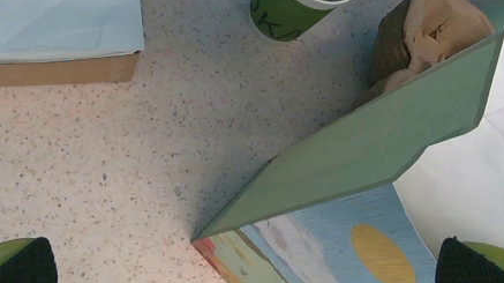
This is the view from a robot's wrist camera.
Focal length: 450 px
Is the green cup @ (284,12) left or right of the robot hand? Right
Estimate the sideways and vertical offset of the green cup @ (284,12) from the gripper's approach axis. Right: 0.034 m / down: 0.045 m
